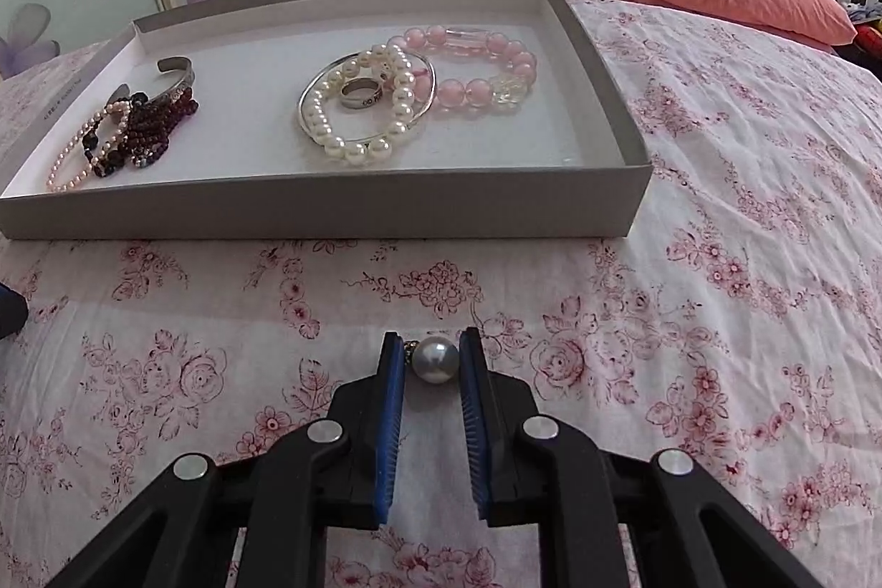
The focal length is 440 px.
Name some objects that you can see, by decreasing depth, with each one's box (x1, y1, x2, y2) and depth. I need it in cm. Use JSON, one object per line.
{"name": "pink bead bracelet", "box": [388, 26, 537, 110], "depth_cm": 20.5}
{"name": "dark red bead bracelet", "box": [93, 87, 198, 177], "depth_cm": 20.1}
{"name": "white pearl bracelet", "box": [298, 44, 436, 165], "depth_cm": 18.5}

